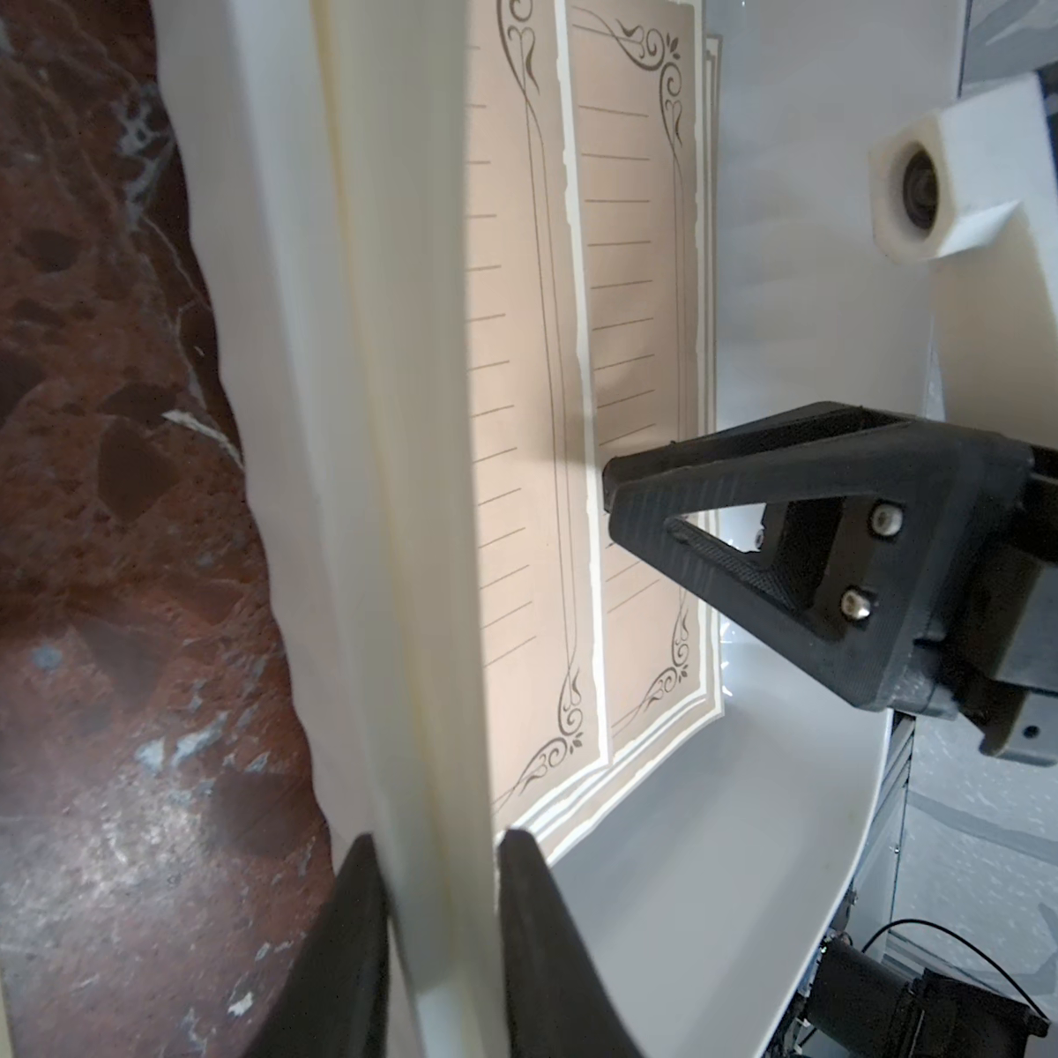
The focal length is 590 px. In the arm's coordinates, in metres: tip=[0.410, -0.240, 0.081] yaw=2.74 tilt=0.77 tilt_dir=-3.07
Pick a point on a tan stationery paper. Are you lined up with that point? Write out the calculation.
Tan stationery paper: pixel (534, 494)
Going straight down, the gripper lands at: (270, 717)
Gap right in the picture ≈ 0.086 m
Gap up in the picture ≈ 0.045 m
Picture right, in the arm's axes = (cos(yaw), sin(yaw)) = (cos(2.74), sin(2.74)) = (-0.920, 0.391)
Picture up, in the arm's axes = (-sin(yaw), cos(yaw)) = (-0.391, -0.920)
Move = gap right × picture right + gap up × picture up = 0.086 × (-0.920, 0.391) + 0.045 × (-0.391, -0.920) = (-0.097, -0.008) m
Goal = tip + move = (0.410, -0.240) + (-0.097, -0.008) = (0.313, -0.248) m
Distance to move = √((-0.097)² + (-0.008)²) = 0.097 m
Lined up (within 0.02 m)? 0.097 ≥ 0.02, so no
